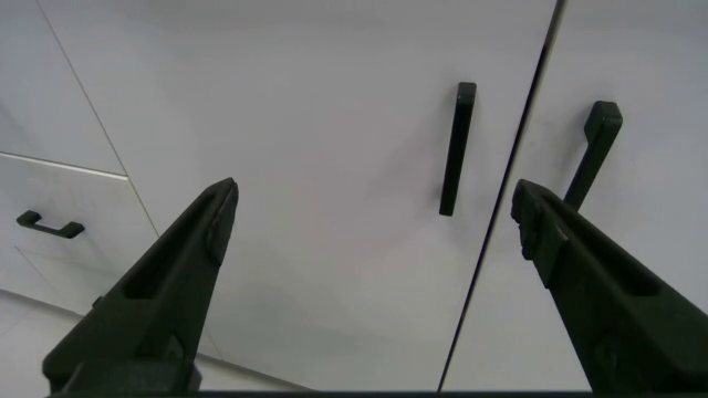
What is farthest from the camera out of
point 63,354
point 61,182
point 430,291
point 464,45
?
point 61,182

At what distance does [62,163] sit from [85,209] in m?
0.083

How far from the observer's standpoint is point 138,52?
0.293 m

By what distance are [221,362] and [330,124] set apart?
61.6 cm

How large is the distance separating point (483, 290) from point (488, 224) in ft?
0.290

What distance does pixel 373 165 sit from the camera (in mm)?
292

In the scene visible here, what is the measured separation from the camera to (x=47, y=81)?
0.351m

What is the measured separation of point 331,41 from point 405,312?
0.979 ft

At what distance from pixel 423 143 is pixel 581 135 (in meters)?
0.104

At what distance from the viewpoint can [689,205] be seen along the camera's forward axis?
0.247m

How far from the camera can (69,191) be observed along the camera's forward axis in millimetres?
478

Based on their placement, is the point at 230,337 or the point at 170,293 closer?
the point at 170,293

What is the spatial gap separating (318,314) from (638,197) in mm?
360

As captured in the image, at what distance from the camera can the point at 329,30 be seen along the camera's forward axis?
234mm

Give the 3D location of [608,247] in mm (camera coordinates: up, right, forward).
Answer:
(-12, 63, 87)

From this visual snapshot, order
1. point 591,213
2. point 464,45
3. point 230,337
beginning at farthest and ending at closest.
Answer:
point 230,337, point 591,213, point 464,45

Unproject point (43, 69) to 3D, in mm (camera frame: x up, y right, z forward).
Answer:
(125, -293, 342)

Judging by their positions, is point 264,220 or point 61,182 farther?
point 61,182

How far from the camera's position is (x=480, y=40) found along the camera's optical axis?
0.213 m

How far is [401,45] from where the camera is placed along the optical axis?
22.7cm

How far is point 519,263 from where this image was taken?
319 mm

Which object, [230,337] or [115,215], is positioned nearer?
[115,215]

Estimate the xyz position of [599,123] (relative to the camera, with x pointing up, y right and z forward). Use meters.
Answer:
(0.046, 0.148, 0.212)
